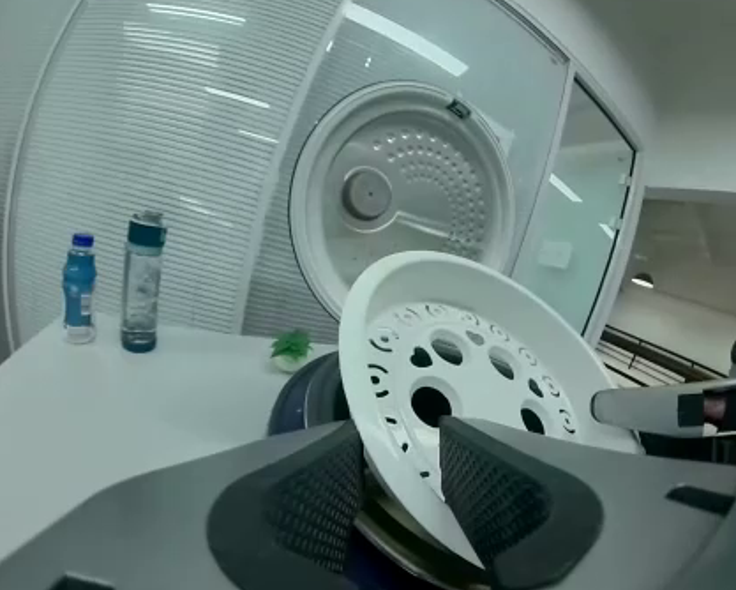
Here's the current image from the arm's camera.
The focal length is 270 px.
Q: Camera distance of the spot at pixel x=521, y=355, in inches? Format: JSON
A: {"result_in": 7.6}
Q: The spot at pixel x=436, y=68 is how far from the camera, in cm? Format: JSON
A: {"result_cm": 81.8}
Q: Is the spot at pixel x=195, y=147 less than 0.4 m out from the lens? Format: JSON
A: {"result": false}
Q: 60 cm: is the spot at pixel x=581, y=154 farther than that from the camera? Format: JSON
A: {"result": true}
